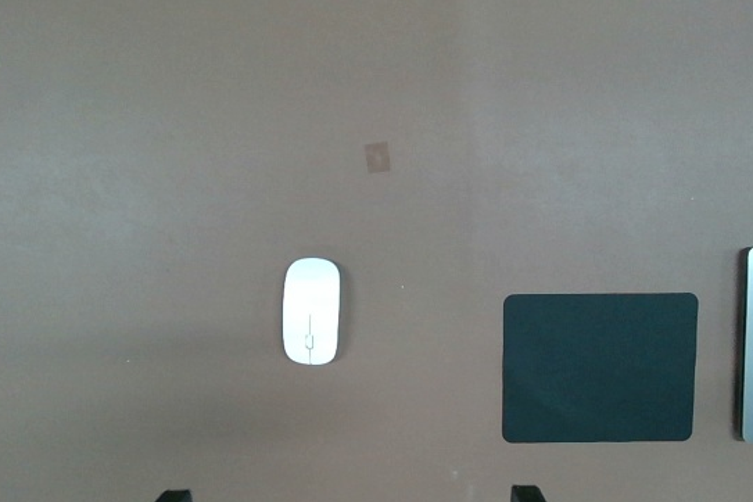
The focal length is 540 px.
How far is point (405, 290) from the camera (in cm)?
57.4
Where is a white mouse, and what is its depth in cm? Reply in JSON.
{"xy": [311, 311], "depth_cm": 56.3}
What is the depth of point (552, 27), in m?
0.546
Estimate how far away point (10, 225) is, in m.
0.572
